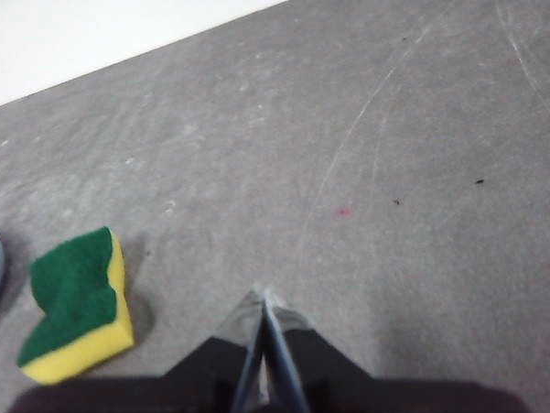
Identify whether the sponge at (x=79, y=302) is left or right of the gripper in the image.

Left.

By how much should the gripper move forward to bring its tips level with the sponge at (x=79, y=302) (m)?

Around 0.115 metres.

